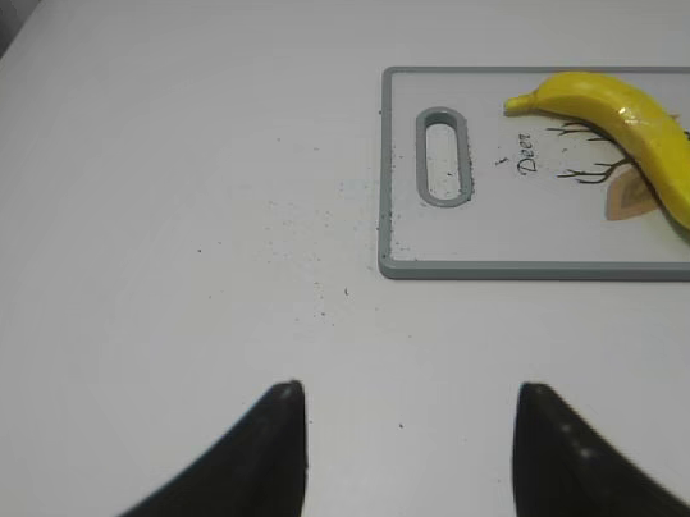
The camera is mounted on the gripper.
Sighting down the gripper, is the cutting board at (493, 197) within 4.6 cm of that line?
no
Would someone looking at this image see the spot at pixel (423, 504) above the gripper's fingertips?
no
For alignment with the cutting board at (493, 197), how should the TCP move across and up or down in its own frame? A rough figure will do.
6 cm right, then 4 cm down
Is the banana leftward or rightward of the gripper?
right
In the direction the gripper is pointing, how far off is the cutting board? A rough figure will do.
approximately 34 cm
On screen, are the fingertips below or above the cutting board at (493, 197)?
below
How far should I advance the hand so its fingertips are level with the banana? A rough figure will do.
approximately 38 cm
